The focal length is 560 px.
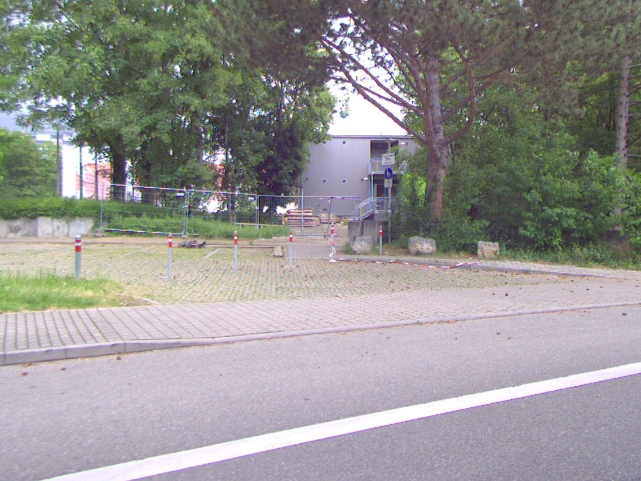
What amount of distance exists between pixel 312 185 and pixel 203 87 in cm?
2657

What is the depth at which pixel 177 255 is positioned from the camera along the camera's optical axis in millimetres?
15437

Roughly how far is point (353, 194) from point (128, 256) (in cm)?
3599

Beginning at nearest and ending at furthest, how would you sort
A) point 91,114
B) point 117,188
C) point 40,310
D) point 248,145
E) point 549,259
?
point 40,310 → point 549,259 → point 91,114 → point 117,188 → point 248,145

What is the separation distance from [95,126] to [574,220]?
1854 centimetres

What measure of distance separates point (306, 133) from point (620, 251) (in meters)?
27.0

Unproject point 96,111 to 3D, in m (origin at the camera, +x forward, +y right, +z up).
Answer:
(22.80, -9.22, 5.12)

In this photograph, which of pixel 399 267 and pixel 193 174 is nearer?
pixel 399 267

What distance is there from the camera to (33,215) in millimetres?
22671

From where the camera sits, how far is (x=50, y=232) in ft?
74.6

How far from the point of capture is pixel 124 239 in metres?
20.4

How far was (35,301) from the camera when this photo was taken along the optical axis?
8368 millimetres

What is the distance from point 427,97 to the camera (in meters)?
18.3

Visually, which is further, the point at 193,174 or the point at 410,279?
the point at 193,174

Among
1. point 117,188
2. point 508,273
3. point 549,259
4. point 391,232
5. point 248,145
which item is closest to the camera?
point 508,273

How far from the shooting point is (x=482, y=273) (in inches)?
527

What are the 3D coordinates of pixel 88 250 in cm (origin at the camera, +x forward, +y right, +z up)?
(1661, -685, -25)

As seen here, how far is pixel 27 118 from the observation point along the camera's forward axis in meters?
21.4

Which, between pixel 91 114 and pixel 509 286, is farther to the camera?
pixel 91 114

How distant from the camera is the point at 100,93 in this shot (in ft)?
93.7

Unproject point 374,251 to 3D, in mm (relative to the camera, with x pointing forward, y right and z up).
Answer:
(17011, 1666, -328)

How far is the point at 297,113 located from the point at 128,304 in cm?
3244

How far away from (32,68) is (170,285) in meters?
16.3
